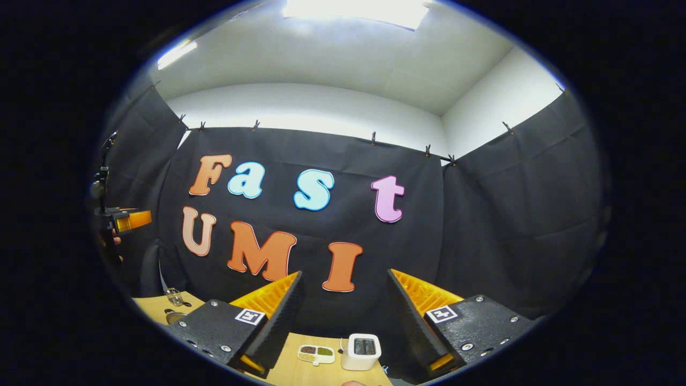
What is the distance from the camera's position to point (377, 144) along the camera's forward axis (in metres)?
0.987

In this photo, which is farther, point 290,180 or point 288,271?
point 290,180

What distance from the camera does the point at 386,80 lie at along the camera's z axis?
5.191 feet

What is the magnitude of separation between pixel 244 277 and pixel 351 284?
22.22 inches

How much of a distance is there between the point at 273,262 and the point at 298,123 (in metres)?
1.692

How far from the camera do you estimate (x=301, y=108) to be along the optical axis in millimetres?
1791

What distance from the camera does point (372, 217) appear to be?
830mm

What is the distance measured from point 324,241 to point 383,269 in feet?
1.127

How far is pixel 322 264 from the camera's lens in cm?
75.7

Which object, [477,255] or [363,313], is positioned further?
[363,313]

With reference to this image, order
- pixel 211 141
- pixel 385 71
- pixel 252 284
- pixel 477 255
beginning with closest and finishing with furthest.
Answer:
pixel 477 255 → pixel 252 284 → pixel 211 141 → pixel 385 71

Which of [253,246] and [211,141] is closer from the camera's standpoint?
[253,246]

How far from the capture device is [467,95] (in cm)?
125.0

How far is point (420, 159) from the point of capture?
988 mm

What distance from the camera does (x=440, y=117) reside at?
1955 millimetres

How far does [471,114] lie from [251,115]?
101.29 inches

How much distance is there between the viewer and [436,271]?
77.0cm

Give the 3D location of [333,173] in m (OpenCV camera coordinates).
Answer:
(-0.053, -0.132, 0.876)

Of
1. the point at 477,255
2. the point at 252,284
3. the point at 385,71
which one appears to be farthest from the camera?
the point at 385,71

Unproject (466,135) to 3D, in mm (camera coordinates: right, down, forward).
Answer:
(1324, -750, 1395)

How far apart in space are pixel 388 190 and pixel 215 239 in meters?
0.986

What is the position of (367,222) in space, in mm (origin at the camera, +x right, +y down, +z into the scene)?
(117, 141, 821)

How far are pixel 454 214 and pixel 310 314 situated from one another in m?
1.027
